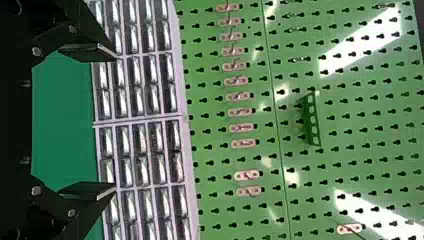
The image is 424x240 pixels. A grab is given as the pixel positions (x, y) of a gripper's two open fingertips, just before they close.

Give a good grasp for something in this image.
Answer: [[303, 110], [326, 125]]

